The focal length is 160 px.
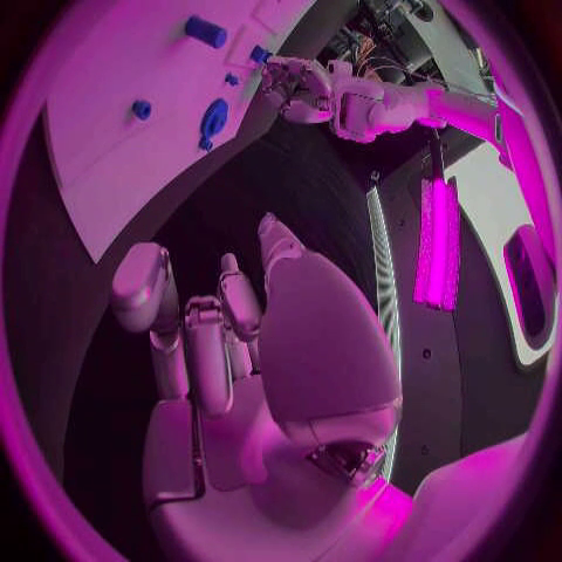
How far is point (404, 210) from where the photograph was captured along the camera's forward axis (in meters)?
1.60

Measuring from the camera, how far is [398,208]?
1691 mm

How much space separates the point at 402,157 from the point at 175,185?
3.01 metres

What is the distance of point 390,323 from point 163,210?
172.2 centimetres

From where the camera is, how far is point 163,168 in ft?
0.59

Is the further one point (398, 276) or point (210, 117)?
point (398, 276)

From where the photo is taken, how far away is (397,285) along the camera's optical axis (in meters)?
1.36

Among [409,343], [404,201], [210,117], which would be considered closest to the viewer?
[210,117]

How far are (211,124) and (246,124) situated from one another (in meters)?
0.23

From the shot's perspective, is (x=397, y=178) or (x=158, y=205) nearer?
(x=158, y=205)

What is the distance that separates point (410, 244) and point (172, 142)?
2069 mm

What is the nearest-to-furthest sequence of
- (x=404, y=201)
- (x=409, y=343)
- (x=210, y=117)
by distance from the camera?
1. (x=210, y=117)
2. (x=409, y=343)
3. (x=404, y=201)

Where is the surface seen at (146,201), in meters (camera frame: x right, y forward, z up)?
(-0.202, 0.187, 0.099)

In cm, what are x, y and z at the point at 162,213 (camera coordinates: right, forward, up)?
(-23.7, 26.9, 11.2)

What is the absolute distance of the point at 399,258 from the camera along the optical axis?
145.1cm

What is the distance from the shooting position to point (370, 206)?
2.24m

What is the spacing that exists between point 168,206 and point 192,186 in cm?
8.8

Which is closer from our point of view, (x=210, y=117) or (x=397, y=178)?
(x=210, y=117)

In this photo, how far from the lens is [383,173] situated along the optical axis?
2115 millimetres

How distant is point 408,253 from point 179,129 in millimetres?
2010

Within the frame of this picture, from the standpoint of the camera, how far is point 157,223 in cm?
26.8

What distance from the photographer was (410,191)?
1578mm

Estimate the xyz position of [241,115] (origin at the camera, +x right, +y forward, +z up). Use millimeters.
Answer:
(-83, 298, 320)
